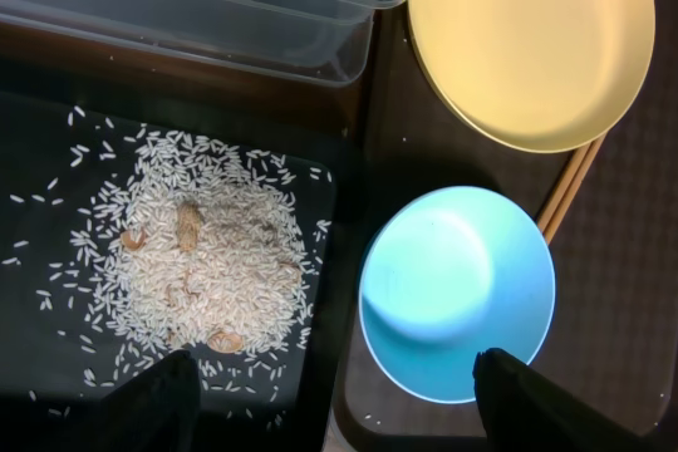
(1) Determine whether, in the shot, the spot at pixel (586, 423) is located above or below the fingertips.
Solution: Below.
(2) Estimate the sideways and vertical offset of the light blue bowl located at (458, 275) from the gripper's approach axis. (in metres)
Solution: Right: 0.082 metres / down: 0.074 metres.
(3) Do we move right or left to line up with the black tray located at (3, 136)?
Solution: Left.
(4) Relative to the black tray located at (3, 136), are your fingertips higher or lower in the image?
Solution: Lower.
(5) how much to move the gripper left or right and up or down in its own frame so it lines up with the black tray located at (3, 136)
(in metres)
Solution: Left: 0.171 metres / up: 0.022 metres.
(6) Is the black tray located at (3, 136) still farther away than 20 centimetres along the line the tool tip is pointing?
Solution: No.
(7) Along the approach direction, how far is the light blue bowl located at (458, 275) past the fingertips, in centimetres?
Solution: 15.5 centimetres.
